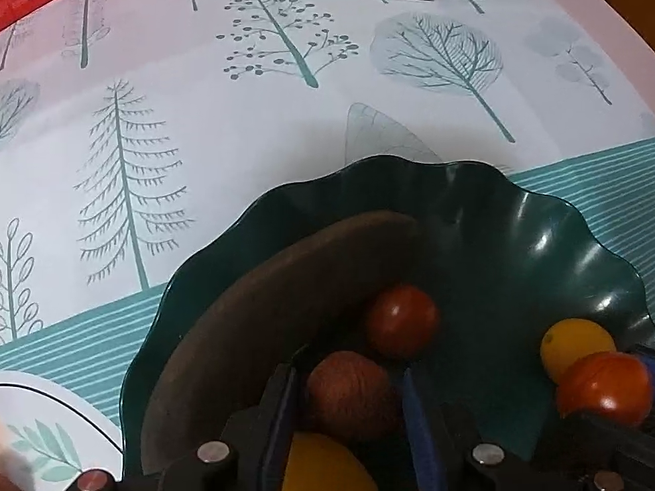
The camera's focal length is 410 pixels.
Prompt: After a horizontal flip of this frame, like a selfie preview, where would the white plate at (34, 435) appear: left or right?
Response: right

Prompt: Sorting the small tomato at (400, 319) and the long dark brown fruit at (281, 289) by pixel x in ascending order, which comes first, the small tomato at (400, 319) or the long dark brown fruit at (281, 289)?
Response: the long dark brown fruit

Prompt: If a tool must reach the brown rough-skinned fruit at (351, 401) from the side facing the small yellow fruit at (577, 344), is that right or left, from the camera's view?
Response: right

Prompt: From the camera's view, the space between the small yellow fruit at (577, 344) and the brown rough-skinned fruit at (351, 401) lies on which side of the small yellow fruit at (577, 344), left or right?
Response: left

